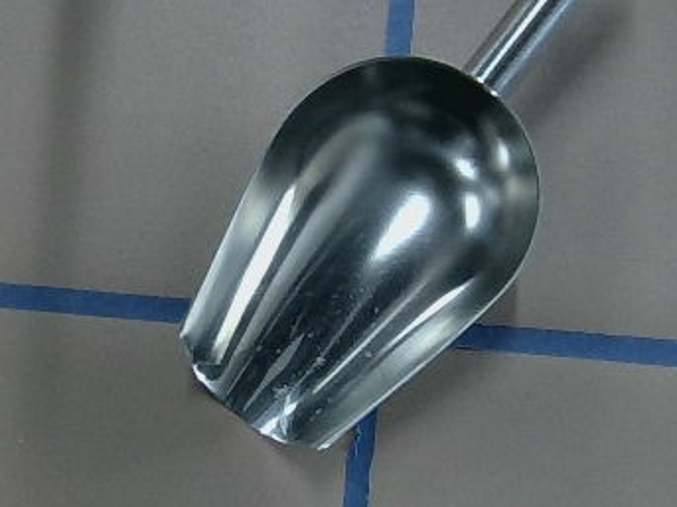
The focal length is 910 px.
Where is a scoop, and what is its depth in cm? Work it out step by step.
Location: (383, 223)
Edge pixels: (375, 60), (535, 220)
Apparent span = √((535 − 375)² + (220 − 60)²) = 226 px
Real span ≈ 7.8 cm
Depth = focal length × real span / apparent span = 910 × 7.8 / 226 = 31.4 cm
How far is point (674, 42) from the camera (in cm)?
35.1
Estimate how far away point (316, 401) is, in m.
0.336
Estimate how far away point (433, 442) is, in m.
0.347
